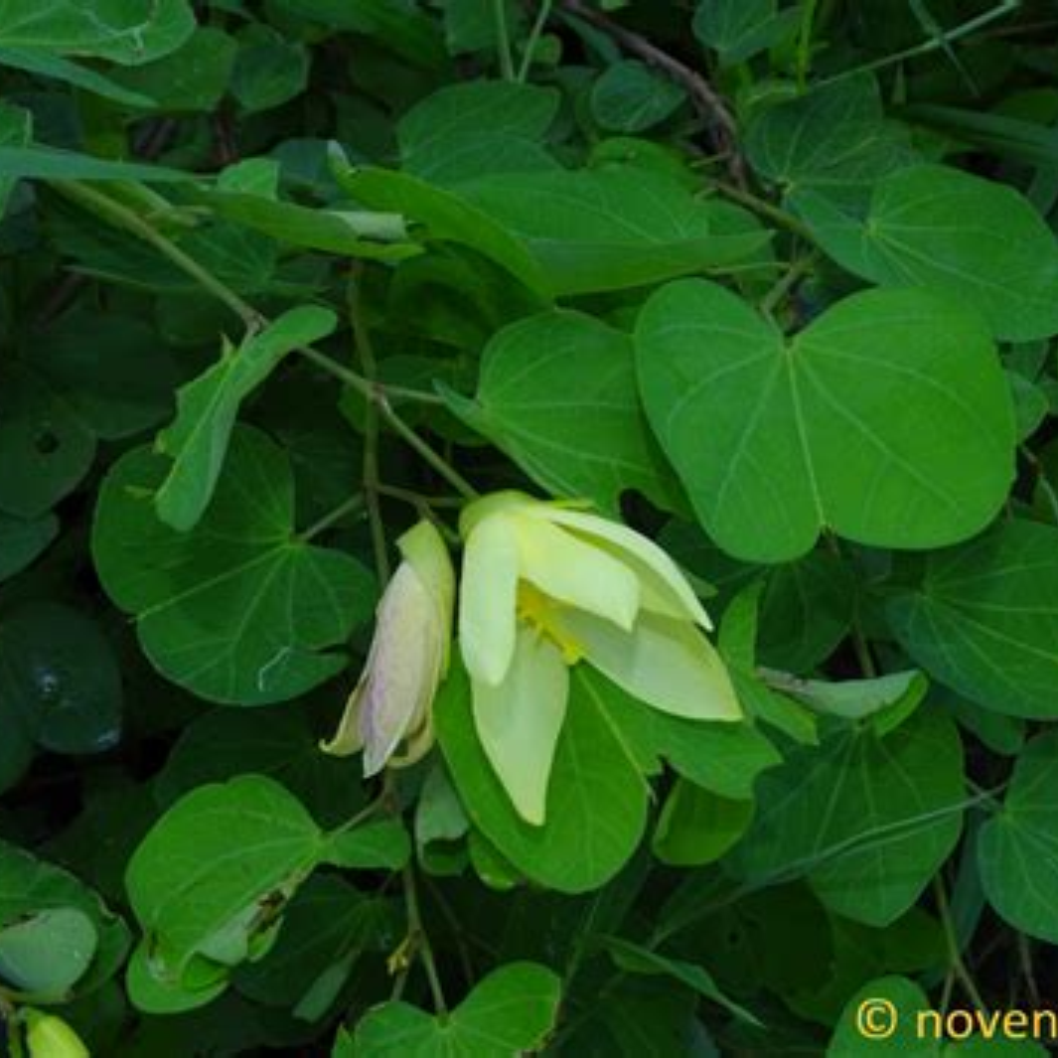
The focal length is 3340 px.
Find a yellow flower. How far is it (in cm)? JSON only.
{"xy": [570, 621], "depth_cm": 53.1}
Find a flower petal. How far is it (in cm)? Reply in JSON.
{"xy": [526, 722], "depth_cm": 52.8}
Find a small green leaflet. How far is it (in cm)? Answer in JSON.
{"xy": [827, 418], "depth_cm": 55.0}
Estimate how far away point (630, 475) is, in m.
0.552
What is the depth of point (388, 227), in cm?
54.8
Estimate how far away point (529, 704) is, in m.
0.529
